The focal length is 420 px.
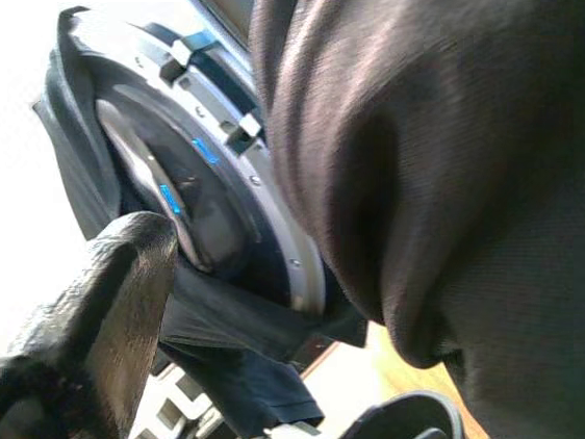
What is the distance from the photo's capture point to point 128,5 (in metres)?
0.356

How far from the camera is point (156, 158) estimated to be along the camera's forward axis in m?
0.378

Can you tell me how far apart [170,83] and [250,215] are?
0.130m

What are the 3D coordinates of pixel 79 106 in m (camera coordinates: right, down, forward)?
(-0.191, -0.102, 0.385)

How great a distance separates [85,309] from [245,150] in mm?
287

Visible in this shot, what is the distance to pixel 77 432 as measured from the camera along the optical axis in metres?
0.062

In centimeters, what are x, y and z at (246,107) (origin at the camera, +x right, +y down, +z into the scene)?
(-3.6, -8.8, 33.2)

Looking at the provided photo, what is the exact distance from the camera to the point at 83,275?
67 mm

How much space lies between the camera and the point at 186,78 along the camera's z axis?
33.9 centimetres

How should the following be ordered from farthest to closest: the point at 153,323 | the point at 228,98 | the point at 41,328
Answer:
the point at 228,98 → the point at 153,323 → the point at 41,328

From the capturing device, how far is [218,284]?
0.396m

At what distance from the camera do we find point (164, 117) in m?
0.373

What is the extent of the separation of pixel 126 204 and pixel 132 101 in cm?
9.5

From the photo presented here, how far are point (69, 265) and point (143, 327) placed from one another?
0.059 feet

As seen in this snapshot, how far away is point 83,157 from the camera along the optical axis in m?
0.397

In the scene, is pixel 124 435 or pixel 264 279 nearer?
pixel 124 435

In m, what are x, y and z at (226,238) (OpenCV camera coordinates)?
(-0.061, 0.018, 0.394)

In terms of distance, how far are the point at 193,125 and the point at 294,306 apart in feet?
0.641

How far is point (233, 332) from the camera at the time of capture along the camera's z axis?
396 millimetres

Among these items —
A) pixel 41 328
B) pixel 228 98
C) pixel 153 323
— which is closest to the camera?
pixel 41 328

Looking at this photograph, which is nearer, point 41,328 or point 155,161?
point 41,328

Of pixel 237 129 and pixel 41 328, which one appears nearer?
pixel 41 328

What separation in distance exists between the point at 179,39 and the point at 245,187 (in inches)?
5.07
